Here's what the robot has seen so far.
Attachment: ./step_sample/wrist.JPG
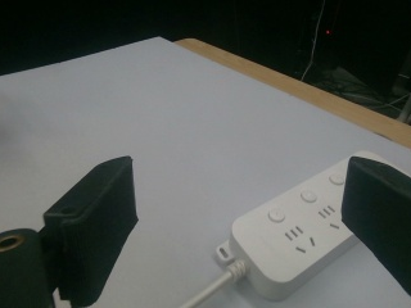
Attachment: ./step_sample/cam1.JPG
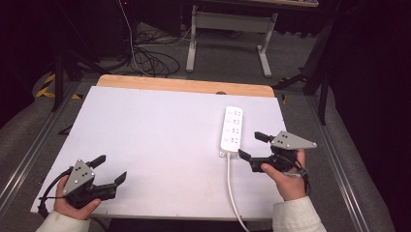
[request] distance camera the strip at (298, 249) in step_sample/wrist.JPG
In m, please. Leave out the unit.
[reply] 0.221
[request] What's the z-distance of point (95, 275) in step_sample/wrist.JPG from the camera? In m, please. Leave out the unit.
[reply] 0.068
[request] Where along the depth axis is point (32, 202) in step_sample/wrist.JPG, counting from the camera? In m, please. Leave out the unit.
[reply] 0.296
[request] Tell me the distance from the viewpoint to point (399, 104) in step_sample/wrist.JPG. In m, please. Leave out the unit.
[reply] 1.686
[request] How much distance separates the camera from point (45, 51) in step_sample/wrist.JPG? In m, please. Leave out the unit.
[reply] 0.750
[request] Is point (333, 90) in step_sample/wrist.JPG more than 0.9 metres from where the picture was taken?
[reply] yes
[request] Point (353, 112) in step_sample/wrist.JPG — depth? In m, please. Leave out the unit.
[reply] 0.472
